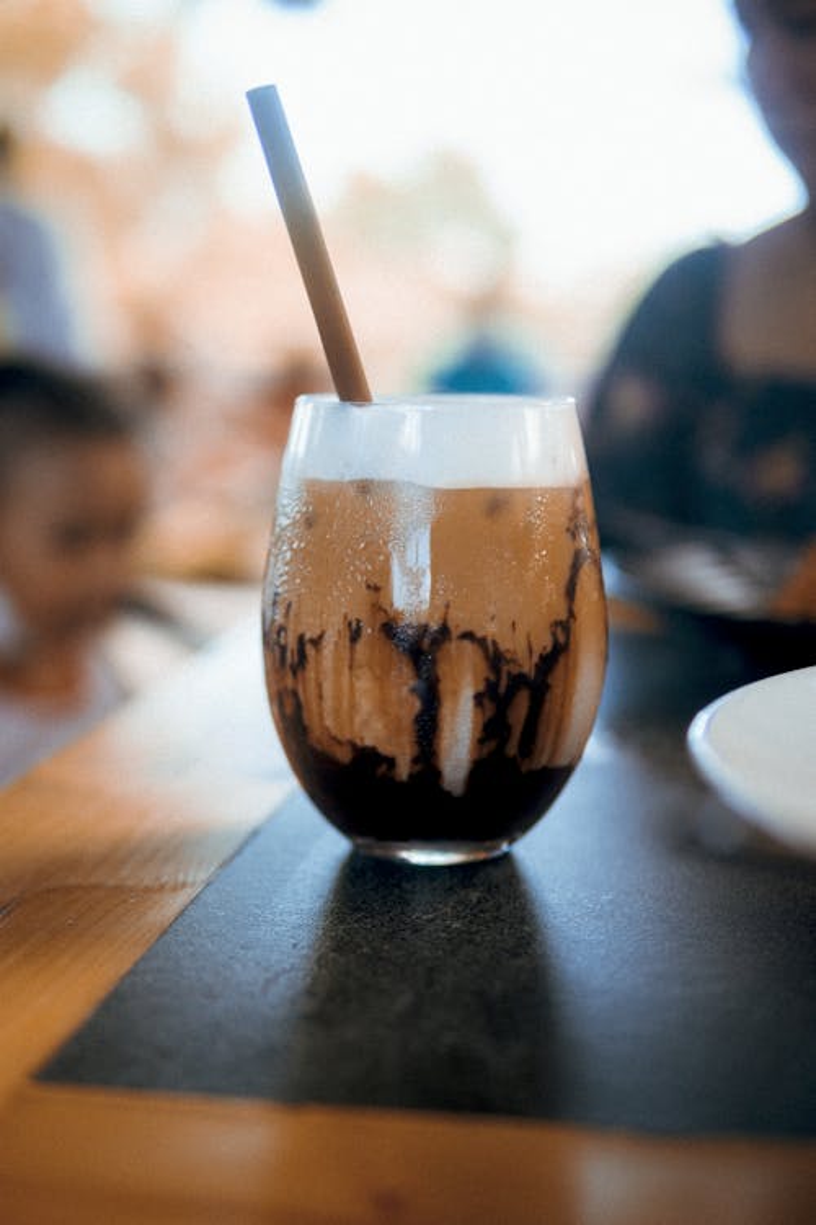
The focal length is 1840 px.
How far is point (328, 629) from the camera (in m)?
0.474
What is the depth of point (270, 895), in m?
0.464
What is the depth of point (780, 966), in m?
0.425
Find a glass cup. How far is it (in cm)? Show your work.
Pixel: (433, 618)
Edges: (433, 863), (436, 396)
Size in the image = √((436 - 433)² + (863 - 396)²) = 467 px
True size ≈ 12.0 cm
Depth = focal length × true size / size in the image = 1840 × 12.0 / 467 = 47.3 cm
